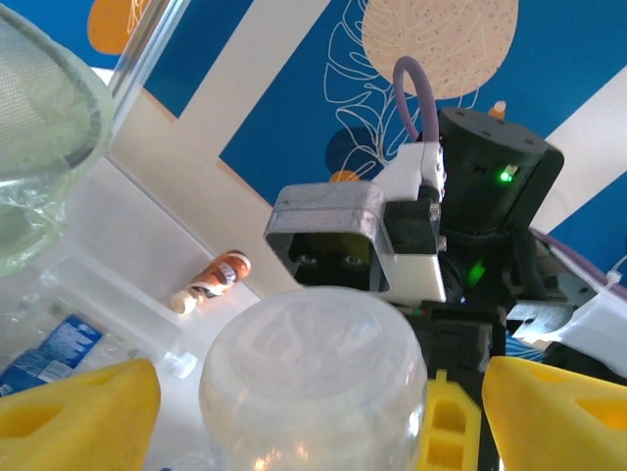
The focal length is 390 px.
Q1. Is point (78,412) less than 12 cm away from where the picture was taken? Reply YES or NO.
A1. YES

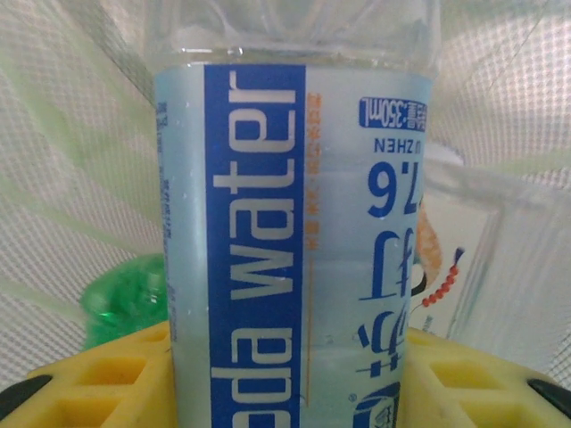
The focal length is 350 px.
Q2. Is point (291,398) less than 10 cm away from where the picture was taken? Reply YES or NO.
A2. YES

